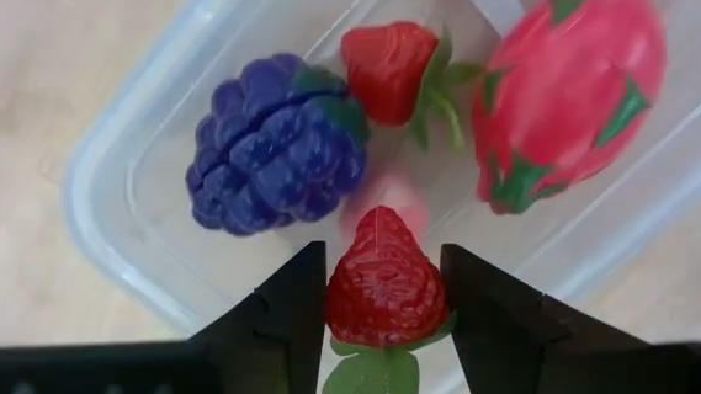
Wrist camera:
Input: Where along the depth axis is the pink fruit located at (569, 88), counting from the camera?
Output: 101 mm
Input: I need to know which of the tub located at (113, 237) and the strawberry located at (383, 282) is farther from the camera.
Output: the tub
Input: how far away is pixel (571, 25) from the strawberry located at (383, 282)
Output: 81 mm
